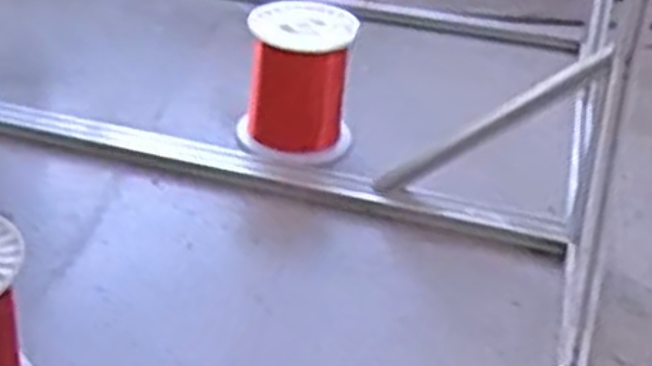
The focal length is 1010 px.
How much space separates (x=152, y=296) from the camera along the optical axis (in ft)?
4.923

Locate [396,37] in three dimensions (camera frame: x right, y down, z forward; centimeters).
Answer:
(14.5, -31.0, 217.7)

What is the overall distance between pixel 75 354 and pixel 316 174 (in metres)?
0.582

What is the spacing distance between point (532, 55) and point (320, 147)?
0.564 metres

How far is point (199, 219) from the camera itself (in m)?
1.657

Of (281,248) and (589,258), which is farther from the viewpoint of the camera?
(281,248)

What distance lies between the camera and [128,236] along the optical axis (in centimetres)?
158.6

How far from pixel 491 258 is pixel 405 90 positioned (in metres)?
0.598

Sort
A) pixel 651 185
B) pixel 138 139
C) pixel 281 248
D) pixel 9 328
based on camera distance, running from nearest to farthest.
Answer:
pixel 9 328, pixel 651 185, pixel 281 248, pixel 138 139

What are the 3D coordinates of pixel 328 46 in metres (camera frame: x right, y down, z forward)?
(0.003, -0.233, 1.735)

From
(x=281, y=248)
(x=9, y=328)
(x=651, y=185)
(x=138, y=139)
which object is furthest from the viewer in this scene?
(x=138, y=139)

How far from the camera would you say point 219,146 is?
183.0 centimetres

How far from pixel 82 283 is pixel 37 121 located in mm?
462

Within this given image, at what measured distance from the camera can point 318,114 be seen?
5.875 ft

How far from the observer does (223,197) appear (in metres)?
1.724

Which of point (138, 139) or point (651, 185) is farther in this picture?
point (138, 139)

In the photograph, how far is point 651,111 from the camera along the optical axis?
1.431 metres

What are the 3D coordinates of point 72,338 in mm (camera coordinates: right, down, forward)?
(-353, 219, 1379)

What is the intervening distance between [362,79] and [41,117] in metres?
0.676

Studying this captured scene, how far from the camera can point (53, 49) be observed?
2.030 m

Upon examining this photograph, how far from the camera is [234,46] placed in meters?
2.169

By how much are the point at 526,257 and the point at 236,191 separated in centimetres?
48.2
